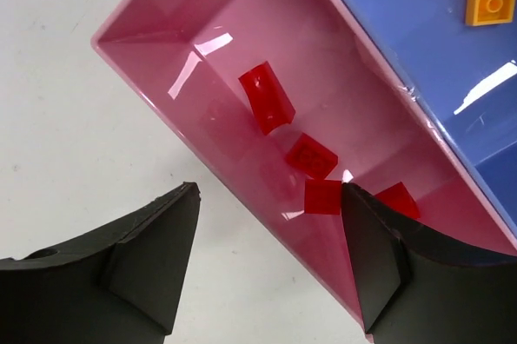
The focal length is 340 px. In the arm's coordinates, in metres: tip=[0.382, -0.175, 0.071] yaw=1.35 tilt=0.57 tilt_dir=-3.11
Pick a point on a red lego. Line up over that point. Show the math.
Red lego: at (273, 109)
Going straight down, the gripper lands at: (267, 190)
Offset right in the image ~ -0.003 m
Offset up in the image ~ 0.029 m
Image right, in the arm's axes = (cos(yaw), sin(yaw)) = (cos(1.35), sin(1.35)) = (0.219, 0.976)
Image up, in the arm's axes = (-sin(yaw), cos(yaw)) = (-0.976, 0.219)
Move = offset right * image right + offset up * image up = -0.003 * (0.219, 0.976) + 0.029 * (-0.976, 0.219) = (-0.029, 0.003) m
New position = tip + move = (0.382, -0.175) + (-0.029, 0.003) = (0.353, -0.172) m
Distance to move = sqrt((-0.029)**2 + 0.003**2) = 0.029 m
Lined up before the move (within 0.02 m)? 0.029 >= 0.02, so no
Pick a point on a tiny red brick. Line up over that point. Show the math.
Tiny red brick: at (323, 194)
Going straight down, the gripper lands at: (267, 190)
Offset right in the image ~ 0.024 m
Offset up in the image ~ -0.003 m
Image right, in the arm's axes = (cos(yaw), sin(yaw)) = (cos(1.35), sin(1.35)) = (0.219, 0.976)
Image up, in the arm's axes = (-sin(yaw), cos(yaw)) = (-0.976, 0.219)
Move = offset right * image right + offset up * image up = 0.024 * (0.219, 0.976) + (-0.003) * (-0.976, 0.219) = (0.008, 0.023) m
New position = tip + move = (0.382, -0.175) + (0.008, 0.023) = (0.390, -0.152) m
Distance to move = sqrt(0.008**2 + 0.023**2) = 0.024 m
Lined up before the move (within 0.02 m)? 0.024 >= 0.02, so no
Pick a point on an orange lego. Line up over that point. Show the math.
Orange lego: at (491, 3)
Going straight down, the gripper lands at: (267, 190)
Offset right in the image ~ 0.094 m
Offset up in the image ~ 0.078 m
Image right, in the arm's axes = (cos(yaw), sin(yaw)) = (cos(1.35), sin(1.35)) = (0.219, 0.976)
Image up, in the arm's axes = (-sin(yaw), cos(yaw)) = (-0.976, 0.219)
Move = offset right * image right + offset up * image up = 0.094 * (0.219, 0.976) + 0.078 * (-0.976, 0.219) = (-0.056, 0.109) m
New position = tip + move = (0.382, -0.175) + (-0.056, 0.109) = (0.326, -0.066) m
Distance to move = sqrt((-0.056)**2 + 0.109**2) = 0.123 m
Lined up before the move (within 0.02 m)? 0.123 >= 0.02, so no
